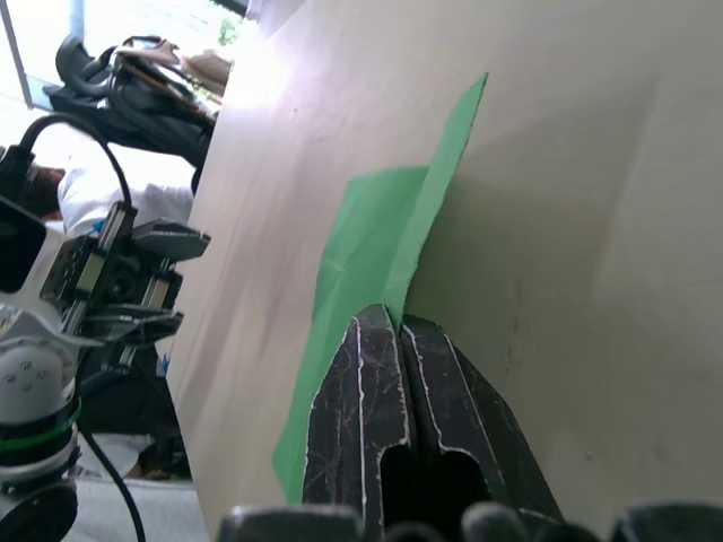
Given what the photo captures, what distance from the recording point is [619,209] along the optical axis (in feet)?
0.33

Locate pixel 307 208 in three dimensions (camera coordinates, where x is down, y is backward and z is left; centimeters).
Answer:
(-3.7, -27.6, 3.4)

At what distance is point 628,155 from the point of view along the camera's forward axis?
102 mm

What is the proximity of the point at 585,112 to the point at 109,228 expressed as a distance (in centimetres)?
23.2

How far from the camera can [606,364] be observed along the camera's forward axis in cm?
9.4

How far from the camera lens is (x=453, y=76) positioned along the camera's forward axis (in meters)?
0.18

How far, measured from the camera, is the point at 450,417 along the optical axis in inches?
2.38

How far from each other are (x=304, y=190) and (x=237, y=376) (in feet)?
0.44

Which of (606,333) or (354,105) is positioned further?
(354,105)

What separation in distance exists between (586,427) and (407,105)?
0.16 meters

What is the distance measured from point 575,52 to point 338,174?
0.15 meters

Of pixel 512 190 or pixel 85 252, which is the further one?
pixel 85 252

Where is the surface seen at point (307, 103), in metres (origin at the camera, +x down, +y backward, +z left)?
(-0.123, -0.329, 0.041)

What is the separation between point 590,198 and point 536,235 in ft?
0.05

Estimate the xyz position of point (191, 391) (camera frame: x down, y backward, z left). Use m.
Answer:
(0.111, -0.398, 0.154)

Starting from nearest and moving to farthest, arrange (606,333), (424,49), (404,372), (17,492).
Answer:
(404,372), (606,333), (424,49), (17,492)

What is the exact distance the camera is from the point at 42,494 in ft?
1.04

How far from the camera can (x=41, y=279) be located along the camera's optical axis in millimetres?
236

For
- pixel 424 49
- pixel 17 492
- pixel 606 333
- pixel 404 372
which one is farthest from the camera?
pixel 17 492

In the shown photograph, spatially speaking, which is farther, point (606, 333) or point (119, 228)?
point (119, 228)

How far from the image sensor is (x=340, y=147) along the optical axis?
257mm

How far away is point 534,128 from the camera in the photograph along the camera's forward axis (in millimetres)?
129
